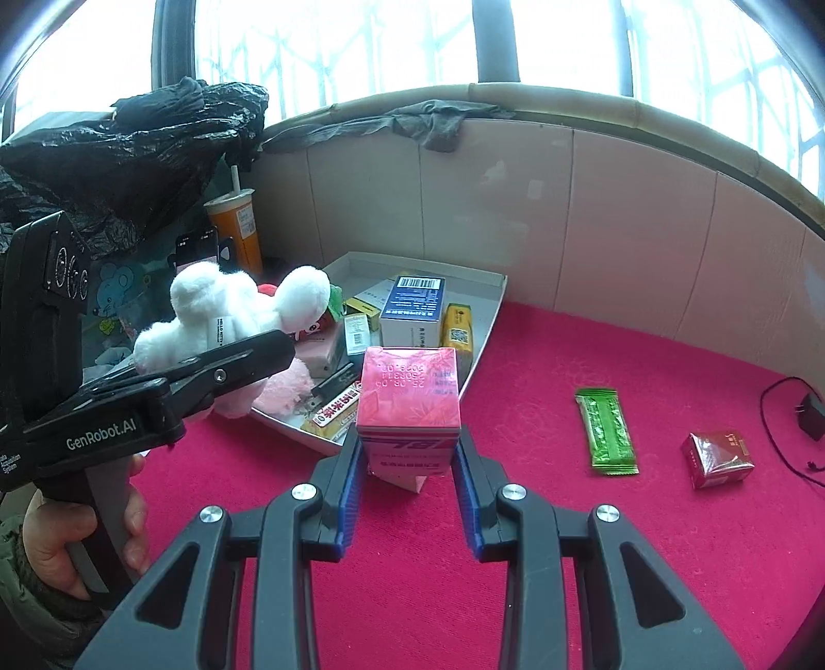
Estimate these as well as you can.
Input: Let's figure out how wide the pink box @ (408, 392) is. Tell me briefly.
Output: To grasp the pink box @ (408, 392), the gripper must open about 0.033 meters.
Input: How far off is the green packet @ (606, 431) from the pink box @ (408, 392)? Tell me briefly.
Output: The 3D distance between the pink box @ (408, 392) and the green packet @ (606, 431) comes to 0.227 meters.
